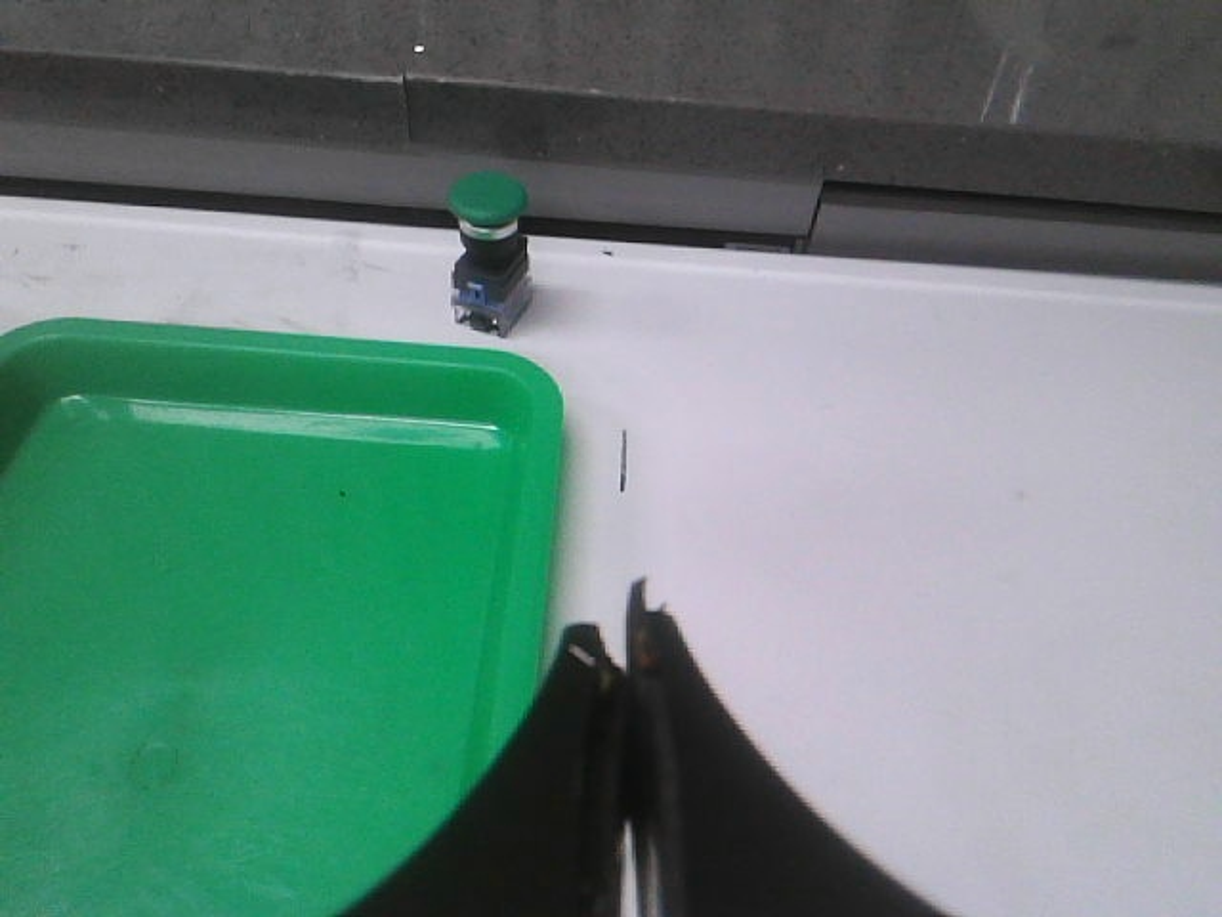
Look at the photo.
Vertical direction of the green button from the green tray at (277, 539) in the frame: up
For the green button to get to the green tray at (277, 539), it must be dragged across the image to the left.
